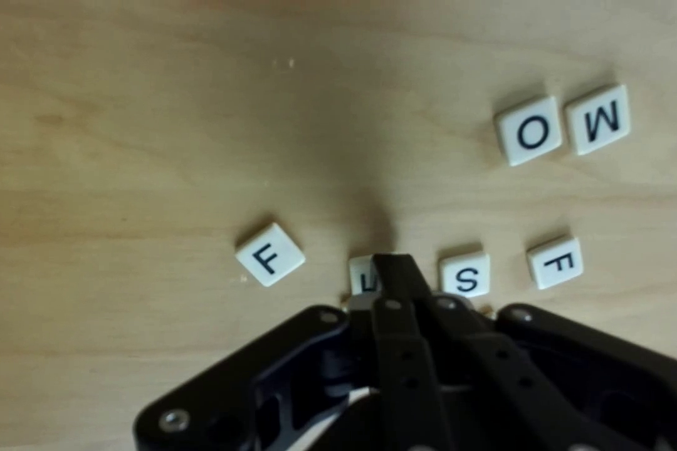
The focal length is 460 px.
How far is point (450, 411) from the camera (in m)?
0.089
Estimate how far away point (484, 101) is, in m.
0.151
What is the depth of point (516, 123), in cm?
15.2
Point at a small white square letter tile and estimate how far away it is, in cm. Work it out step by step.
Location: (556, 257)
Opposite edges: (531, 271), (581, 254)
Apparent span = sqrt((581 - 531)^2 + (271 - 254)^2) = 53 px
Actual span: about 2.0 cm
Depth = focal length * actual span / apparent span = 460 * 2.0 / 53 = 17.4 cm
